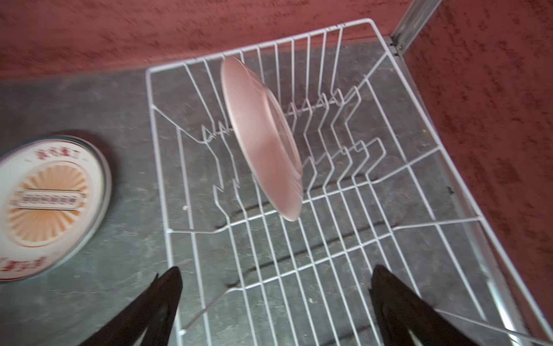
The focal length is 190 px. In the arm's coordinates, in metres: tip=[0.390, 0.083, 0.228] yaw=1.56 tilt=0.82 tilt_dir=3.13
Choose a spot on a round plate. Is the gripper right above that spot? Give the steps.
Round plate: pixel (54, 173)
Spot straight below the gripper: (271, 255)
Error right in the picture ≈ -0.350 m
Error up in the picture ≈ 0.118 m
Picture right, in the arm's axes = (cos(yaw), sin(yaw)) = (cos(1.56), sin(1.56)) = (0.011, 1.000)
Picture up, in the arm's axes = (-sin(yaw), cos(yaw)) = (-1.000, 0.011)
Move = error right × picture right + error up × picture up = -0.350 × (0.011, 1.000) + 0.118 × (-1.000, 0.011) = (-0.122, -0.349) m
Target = tip + move = (0.390, 0.083) + (-0.122, -0.349) = (0.268, -0.266) m
Distance to move = √((-0.122)² + (-0.349)²) = 0.370 m
Lined up (within 0.02 m)? 0.370 ≥ 0.02, so no
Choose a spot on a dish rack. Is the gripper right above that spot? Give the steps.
Dish rack: pixel (429, 250)
Spot straight below the gripper: (271, 255)
Error right in the picture ≈ 0.248 m
Error up in the picture ≈ 0.005 m
Picture right, in the arm's axes = (cos(yaw), sin(yaw)) = (cos(1.56), sin(1.56)) = (0.011, 1.000)
Picture up, in the arm's axes = (-sin(yaw), cos(yaw)) = (-1.000, 0.011)
Move = error right × picture right + error up × picture up = 0.248 × (0.011, 1.000) + 0.005 × (-1.000, 0.011) = (-0.002, 0.248) m
Target = tip + move = (0.390, 0.083) + (-0.002, 0.248) = (0.388, 0.331) m
Distance to move = √((-0.002)² + 0.248²) = 0.248 m
Lined up (within 0.02 m)? 0.248 ≥ 0.02, so no
